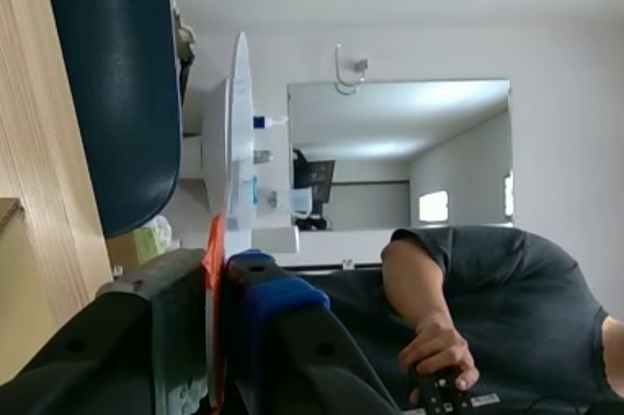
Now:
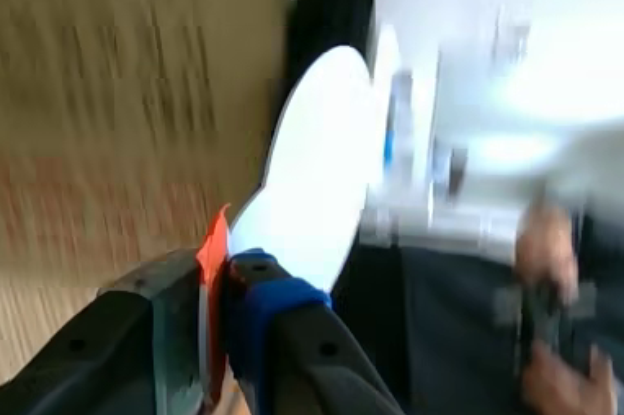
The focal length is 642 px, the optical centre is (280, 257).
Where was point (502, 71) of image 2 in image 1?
[347, 102]
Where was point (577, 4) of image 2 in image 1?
[405, 34]
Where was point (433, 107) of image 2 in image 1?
[288, 144]
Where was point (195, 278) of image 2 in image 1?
on the gripper
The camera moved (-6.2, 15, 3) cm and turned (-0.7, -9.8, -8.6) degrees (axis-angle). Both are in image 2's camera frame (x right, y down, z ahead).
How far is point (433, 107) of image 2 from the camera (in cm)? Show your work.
In image 1: (288, 144)
Lens distortion: small
With the camera's turn undone = (288, 144) rotated by (0.7, 9.8, 8.6) degrees = (417, 145)
Parallax in y = 145 − 107 = 38 px
Pixels from centre = 145 − 257 = -112 px
Depth = (focal length × move down − pixels from centre × move ahead) / parallax = (642 × 15 − (-112) × 3) / 38 = (9630 − (-336)) / 38 = 9966 / 38 = 262.3 cm
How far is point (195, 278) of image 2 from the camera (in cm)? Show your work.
In image 1: it moves with the camera, so can't triangulate
Depth ≈ 10.4 cm
